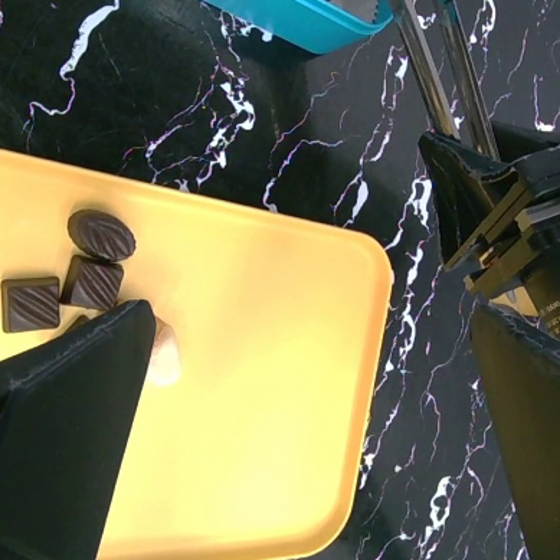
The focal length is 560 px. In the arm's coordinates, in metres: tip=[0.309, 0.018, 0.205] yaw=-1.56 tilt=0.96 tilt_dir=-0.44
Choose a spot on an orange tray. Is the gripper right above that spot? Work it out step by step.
Orange tray: at (238, 474)
Going straight down, the gripper lands at: (130, 266)
Error right in the image ≈ 0.069 m
Error up in the image ≈ -0.135 m
Image right, in the arm's axes = (cos(yaw), sin(yaw)) = (cos(-1.56), sin(-1.56)) = (0.011, -1.000)
Image up, in the arm's axes = (-sin(yaw), cos(yaw)) = (1.000, 0.011)
Move = error right × image right + error up × image up = 0.069 × (0.011, -1.000) + (-0.135) × (1.000, 0.011) = (-0.134, -0.070) m
Goal = tip + move = (0.309, 0.018) + (-0.134, -0.070) = (0.175, -0.052) m
Length of the move = √((-0.134)² + (-0.070)²) = 0.151 m
Lined up (within 0.02 m)? 0.151 ≥ 0.02, so no
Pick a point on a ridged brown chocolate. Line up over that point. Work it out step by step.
Ridged brown chocolate: at (97, 232)
Going straight down, the gripper lands at: (130, 266)
Error right in the image ≈ -0.020 m
Error up in the image ≈ 0.019 m
Image right, in the arm's axes = (cos(yaw), sin(yaw)) = (cos(-1.56), sin(-1.56)) = (0.011, -1.000)
Image up, in the arm's axes = (-sin(yaw), cos(yaw)) = (1.000, 0.011)
Move = error right × image right + error up × image up = -0.020 × (0.011, -1.000) + 0.019 × (1.000, 0.011) = (0.019, 0.020) m
Goal = tip + move = (0.309, 0.018) + (0.019, 0.020) = (0.328, 0.038) m
Length of the move = √(0.019² + 0.020²) = 0.028 m
Lined up to begin with (within 0.02 m)? 0.028 ≥ 0.02, so no
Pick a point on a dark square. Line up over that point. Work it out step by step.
Dark square: at (30, 298)
Going straight down, the gripper lands at: (130, 266)
Error right in the image ≈ -0.051 m
Error up in the image ≈ -0.013 m
Image right, in the arm's axes = (cos(yaw), sin(yaw)) = (cos(-1.56), sin(-1.56)) = (0.011, -1.000)
Image up, in the arm's axes = (-sin(yaw), cos(yaw)) = (1.000, 0.011)
Move = error right × image right + error up × image up = -0.051 × (0.011, -1.000) + (-0.013) × (1.000, 0.011) = (-0.014, 0.051) m
Goal = tip + move = (0.309, 0.018) + (-0.014, 0.051) = (0.295, 0.069) m
Length of the move = √((-0.014)² + 0.051²) = 0.053 m
Lined up to begin with (within 0.02 m)? 0.053 ≥ 0.02, so no
